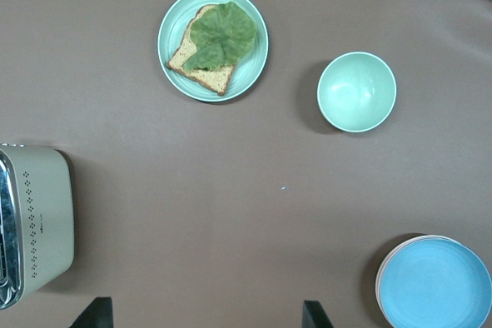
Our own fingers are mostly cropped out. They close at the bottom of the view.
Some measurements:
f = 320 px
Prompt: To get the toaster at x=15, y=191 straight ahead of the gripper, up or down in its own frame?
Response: Up.

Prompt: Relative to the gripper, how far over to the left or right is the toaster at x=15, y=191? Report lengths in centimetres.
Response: 29.9 cm to the left.

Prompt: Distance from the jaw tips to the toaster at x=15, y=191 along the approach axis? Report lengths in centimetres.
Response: 30.4 cm.

